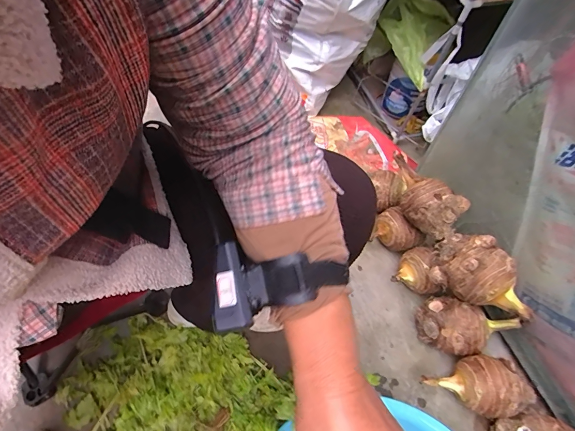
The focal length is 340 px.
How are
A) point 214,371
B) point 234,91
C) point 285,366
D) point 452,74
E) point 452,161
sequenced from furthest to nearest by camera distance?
1. point 452,74
2. point 452,161
3. point 285,366
4. point 214,371
5. point 234,91

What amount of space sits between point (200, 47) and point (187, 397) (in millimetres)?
542

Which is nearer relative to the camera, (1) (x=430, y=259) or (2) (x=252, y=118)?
(2) (x=252, y=118)

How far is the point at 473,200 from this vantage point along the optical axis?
28.74 inches

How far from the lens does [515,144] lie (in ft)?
2.07

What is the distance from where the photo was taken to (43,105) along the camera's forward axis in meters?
0.16

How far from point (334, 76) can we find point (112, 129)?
0.89 m

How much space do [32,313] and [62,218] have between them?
115 mm

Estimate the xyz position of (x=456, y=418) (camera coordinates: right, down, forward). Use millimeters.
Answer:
(295, 360, 646)

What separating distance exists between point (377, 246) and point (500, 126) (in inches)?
13.13

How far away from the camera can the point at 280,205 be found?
10.43 inches

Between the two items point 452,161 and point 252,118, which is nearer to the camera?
point 252,118

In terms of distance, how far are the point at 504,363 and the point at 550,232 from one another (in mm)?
233

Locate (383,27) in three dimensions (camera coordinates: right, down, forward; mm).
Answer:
(249, -501, 947)

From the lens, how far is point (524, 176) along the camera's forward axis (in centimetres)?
61.2

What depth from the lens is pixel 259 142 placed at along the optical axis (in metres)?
0.27

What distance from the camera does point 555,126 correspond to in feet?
1.87

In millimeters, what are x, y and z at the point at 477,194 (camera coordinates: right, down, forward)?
(365, -42, 717)

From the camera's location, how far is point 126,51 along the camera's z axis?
170 millimetres

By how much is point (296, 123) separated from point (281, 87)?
3.2 centimetres

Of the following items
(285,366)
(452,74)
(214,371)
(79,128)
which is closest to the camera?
(79,128)

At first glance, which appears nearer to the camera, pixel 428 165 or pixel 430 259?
pixel 430 259

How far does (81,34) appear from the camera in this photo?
143 mm
